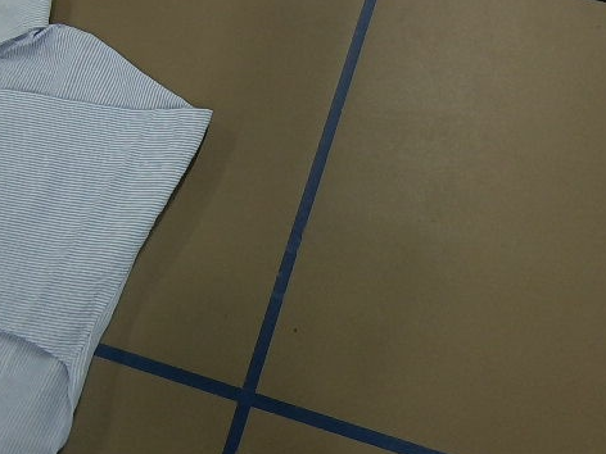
The estimated depth of the point at (x=328, y=163) from the camera is 19.1 in.
Relative to the camera, the point at (x=393, y=55) sits at a depth of 19.9 in.
The point at (x=575, y=139) is at a depth of 19.2 in.
The distance from the camera to the point at (x=134, y=64) is 20.0 in.
The straight-line distance between the point at (x=27, y=272) and the point at (x=265, y=253) is 7.3 in.
